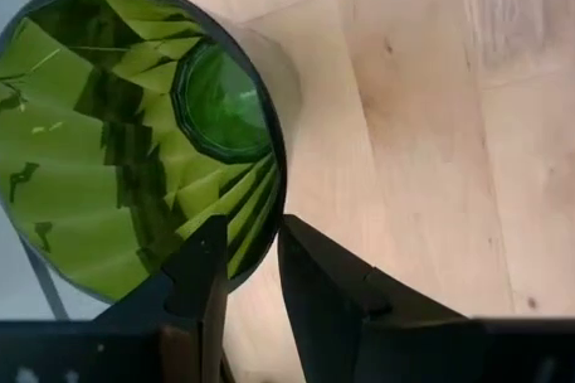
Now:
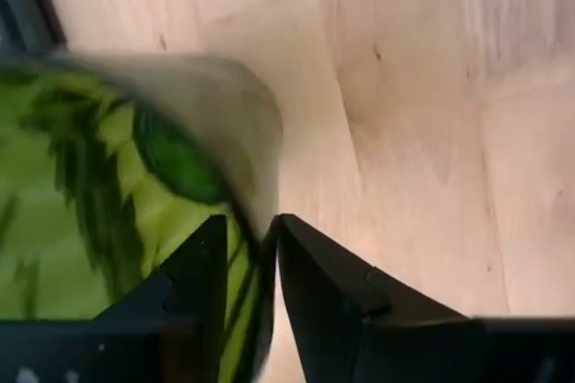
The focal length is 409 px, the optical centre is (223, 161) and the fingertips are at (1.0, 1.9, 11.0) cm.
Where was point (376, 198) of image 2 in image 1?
[386, 175]
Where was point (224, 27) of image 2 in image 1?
[256, 24]
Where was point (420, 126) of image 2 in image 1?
[426, 110]
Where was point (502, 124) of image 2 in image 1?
[499, 108]
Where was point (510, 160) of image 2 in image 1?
[506, 140]
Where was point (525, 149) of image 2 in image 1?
[520, 131]
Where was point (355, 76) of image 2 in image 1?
[369, 66]
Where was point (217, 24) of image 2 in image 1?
[250, 22]
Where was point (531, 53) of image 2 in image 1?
[523, 45]
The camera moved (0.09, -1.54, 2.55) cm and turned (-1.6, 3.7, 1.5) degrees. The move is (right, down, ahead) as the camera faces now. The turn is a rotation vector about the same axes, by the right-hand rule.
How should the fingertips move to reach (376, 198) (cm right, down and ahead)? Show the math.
In image 1: (386, 175)
Lens distortion: small
Without the rotation = (386, 175) rotated by (1.6, -3.7, -1.5) degrees = (356, 160)
Disparity in y = 160 − 198 = -38 px
Pixels from centre = 160 − 161 = -1 px
Depth = (focal length × move down − pixels from centre × move ahead) / disparity = (409 × (-1.54) − (-1) × 2.55) / (-38) = (-629.86 − (-2.55)) / (-38) = -627.31 / (-38) = 16.5 cm
Right of the camera = (x − centre x) × depth / focal length = (376 − 223) × 16.5 / 409 = 6.2 cm
Down from the camera = (y − centre y) × depth / focal length = (198 − 161) × 16.5 / 409 = 1.5 cm
Offset = (right, down, depth) − fingertips = (6.2, 1.5, 16.5) − (1.0, 1.9, 11.0) = (5.2, -0.4, 5.5) cm
Would the fingertips close on that exact spot? no
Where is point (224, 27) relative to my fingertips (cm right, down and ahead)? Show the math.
In image 1: (256, 24)
Lens distortion: small
Without the rotation = (256, 24) rotated by (1.6, -3.7, -1.5) degrees = (226, 11)
Disparity in y = 11 − 27 = -16 px
Pixels from centre = 11 − 161 = -150 px
Depth = (focal length × move down − pixels from centre × move ahead) / disparity = (409 × (-1.54) − (-150) × 2.55) / (-16) = (-629.86 − (-382.5)) / (-16) = -247.36 / (-16) = 15.5 cm
Right of the camera = (x − centre x) × depth / focal length = (224 − 223) × 15.5 / 409 = 0.0 cm
Down from the camera = (y − centre y) × depth / focal length = (27 − 161) × 15.5 / 409 = -5.1 cm
Offset = (right, down, depth) − fingertips = (0.0, -5.1, 15.5) − (1.0, 1.9, 11.0) = (-1.0, -7.0, 4.5) cm
Would the fingertips close on that exact spot? no
